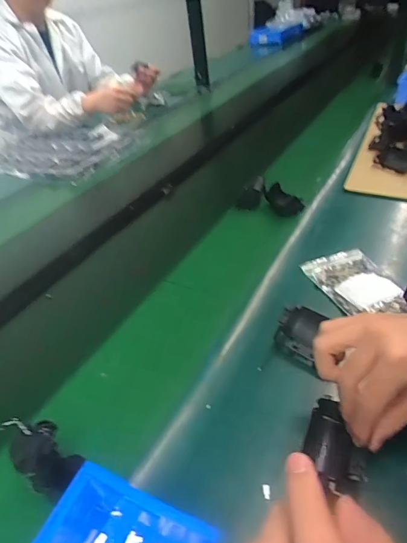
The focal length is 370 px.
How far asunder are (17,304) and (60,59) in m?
1.128

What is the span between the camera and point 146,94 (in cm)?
128.9

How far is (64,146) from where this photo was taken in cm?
103.7

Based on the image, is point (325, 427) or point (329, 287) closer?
point (325, 427)

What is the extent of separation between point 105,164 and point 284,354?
694mm

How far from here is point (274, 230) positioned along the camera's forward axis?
62.7cm

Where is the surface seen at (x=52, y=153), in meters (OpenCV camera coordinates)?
(-0.421, -0.330, 1.024)

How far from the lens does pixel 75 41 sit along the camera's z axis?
129.1 cm

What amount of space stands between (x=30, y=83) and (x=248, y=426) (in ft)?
4.321

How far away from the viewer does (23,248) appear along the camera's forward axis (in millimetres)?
665

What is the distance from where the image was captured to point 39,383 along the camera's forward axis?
528 mm

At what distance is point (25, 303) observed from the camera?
55.5 centimetres

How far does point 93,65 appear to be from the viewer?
1.363 metres

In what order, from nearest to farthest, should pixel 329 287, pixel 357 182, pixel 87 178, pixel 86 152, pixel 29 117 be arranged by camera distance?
pixel 329 287, pixel 357 182, pixel 87 178, pixel 86 152, pixel 29 117

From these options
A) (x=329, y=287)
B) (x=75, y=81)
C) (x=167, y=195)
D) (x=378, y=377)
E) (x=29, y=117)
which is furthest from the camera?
(x=75, y=81)

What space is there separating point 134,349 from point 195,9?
4.165ft

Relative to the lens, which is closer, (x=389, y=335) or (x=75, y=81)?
(x=389, y=335)

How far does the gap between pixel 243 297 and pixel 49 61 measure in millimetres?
1232

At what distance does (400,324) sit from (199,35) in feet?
4.423

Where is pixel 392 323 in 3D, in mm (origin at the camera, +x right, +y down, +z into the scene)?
(149, 41, 289)

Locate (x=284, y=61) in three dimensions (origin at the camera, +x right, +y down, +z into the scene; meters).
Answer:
(0.469, -1.213, 2.116)

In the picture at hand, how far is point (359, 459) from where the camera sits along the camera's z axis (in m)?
0.322

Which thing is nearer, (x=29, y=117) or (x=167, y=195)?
(x=167, y=195)
